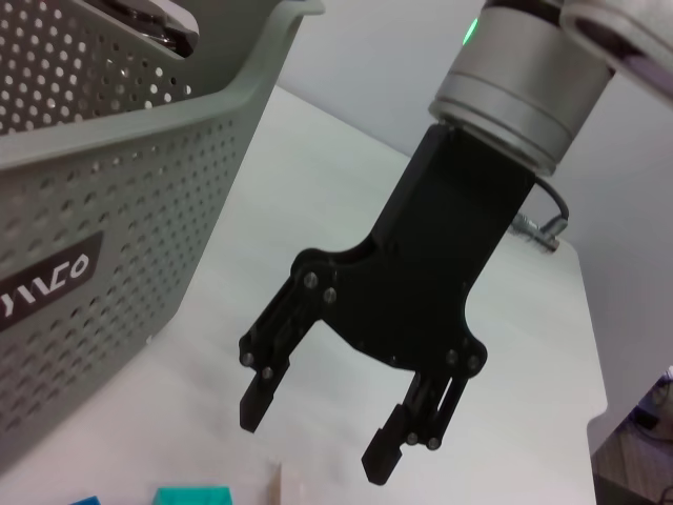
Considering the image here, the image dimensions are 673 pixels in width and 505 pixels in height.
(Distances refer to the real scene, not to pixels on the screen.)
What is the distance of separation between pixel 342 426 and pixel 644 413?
2107 millimetres

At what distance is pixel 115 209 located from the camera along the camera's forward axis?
21.5cm

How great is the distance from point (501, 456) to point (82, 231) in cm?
30.2

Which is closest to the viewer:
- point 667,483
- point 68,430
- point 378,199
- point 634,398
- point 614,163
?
point 68,430

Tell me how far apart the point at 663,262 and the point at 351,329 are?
0.722m

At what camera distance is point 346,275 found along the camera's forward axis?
0.807ft

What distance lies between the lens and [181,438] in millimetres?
304

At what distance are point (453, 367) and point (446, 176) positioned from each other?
79 mm

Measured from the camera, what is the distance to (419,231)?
0.243m

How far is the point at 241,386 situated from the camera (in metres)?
0.351

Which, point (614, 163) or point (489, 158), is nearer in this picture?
point (489, 158)

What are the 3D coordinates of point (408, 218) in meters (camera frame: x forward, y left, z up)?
(0.242, -0.030, 0.014)

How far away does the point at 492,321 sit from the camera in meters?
0.560

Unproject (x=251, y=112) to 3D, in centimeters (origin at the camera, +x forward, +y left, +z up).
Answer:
(29.0, 3.5, 6.5)

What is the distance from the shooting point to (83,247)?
0.210m

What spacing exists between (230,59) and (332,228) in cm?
25.1

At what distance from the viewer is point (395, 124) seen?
855 millimetres

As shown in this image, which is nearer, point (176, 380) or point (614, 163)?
point (176, 380)

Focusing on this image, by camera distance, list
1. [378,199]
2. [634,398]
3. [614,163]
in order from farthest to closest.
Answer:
[634,398] → [614,163] → [378,199]

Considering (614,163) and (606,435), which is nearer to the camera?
(614,163)

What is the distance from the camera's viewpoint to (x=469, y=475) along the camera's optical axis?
374 mm

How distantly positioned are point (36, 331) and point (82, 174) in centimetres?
6.0

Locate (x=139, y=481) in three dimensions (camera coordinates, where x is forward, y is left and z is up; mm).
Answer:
(276, 81, -96)
